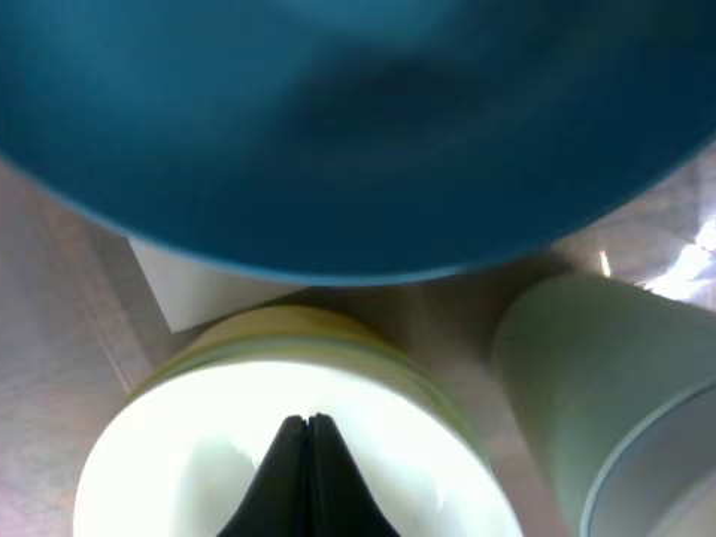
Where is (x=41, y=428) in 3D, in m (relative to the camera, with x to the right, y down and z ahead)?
(-0.135, 0.068, 0.193)

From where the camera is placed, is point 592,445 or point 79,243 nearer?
point 592,445

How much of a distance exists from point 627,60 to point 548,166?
33 mm

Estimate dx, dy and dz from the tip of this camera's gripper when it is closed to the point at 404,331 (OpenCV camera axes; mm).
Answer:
(28, -8, 104)

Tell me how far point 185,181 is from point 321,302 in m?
0.091

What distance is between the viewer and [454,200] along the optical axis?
0.115 meters

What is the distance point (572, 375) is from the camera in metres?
0.137

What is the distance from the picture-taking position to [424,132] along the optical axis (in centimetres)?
13.3

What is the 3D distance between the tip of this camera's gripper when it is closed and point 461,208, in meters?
0.061

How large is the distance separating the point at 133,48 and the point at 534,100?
0.104 meters

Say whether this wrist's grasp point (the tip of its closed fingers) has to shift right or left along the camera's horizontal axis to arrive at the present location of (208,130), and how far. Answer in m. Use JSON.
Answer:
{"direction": "left", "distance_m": 0.029}

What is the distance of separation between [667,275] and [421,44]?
140 millimetres

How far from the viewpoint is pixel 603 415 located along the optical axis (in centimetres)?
11.9

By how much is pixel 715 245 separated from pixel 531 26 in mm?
129

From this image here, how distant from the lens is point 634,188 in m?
0.103

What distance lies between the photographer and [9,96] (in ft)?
0.307

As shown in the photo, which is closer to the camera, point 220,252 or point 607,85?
point 220,252

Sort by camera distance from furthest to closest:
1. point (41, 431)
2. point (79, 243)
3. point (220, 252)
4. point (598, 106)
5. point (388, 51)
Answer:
point (41, 431), point (79, 243), point (388, 51), point (598, 106), point (220, 252)

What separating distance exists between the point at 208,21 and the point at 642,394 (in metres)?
0.144

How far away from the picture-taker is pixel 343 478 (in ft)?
0.223

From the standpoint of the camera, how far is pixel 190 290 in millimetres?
182

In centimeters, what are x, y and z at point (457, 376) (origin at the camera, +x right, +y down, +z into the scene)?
(4.1, 4.5, 20.8)

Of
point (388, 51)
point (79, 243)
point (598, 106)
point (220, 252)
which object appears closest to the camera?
point (220, 252)

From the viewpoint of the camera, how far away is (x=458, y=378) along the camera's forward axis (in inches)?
8.20

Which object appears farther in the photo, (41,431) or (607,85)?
(41,431)

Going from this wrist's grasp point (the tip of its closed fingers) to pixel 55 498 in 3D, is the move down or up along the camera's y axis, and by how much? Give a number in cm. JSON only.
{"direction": "down", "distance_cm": 7.0}

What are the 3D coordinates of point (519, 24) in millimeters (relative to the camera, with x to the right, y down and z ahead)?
(44, -67, 137)
